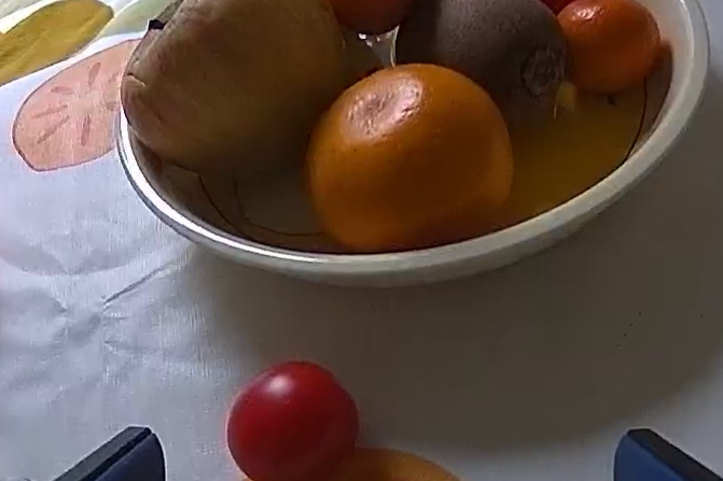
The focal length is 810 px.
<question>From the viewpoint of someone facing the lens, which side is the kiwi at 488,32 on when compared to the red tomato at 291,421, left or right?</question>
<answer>Left</answer>
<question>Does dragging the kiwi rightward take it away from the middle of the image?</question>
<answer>Yes</answer>
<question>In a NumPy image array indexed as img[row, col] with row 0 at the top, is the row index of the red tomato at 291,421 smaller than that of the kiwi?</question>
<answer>No</answer>
